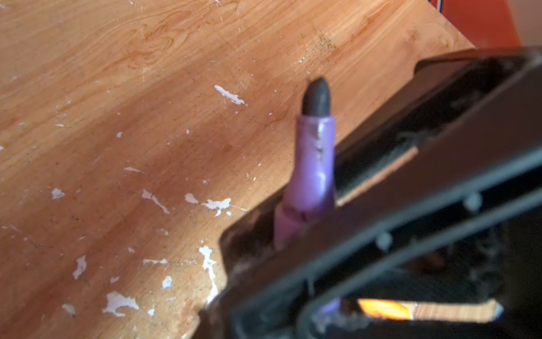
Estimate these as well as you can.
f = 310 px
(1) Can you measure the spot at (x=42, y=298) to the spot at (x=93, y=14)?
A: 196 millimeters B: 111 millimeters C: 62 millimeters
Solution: A
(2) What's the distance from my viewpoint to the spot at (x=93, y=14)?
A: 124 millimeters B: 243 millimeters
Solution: B
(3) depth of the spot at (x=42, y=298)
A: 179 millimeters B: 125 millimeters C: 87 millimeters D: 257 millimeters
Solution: A
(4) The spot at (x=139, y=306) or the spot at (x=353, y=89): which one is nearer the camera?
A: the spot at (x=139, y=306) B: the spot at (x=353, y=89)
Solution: A
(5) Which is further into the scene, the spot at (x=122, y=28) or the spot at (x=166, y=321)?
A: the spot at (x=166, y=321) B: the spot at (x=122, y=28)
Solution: B
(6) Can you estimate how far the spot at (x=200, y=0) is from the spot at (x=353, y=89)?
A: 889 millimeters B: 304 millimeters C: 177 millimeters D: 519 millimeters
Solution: C
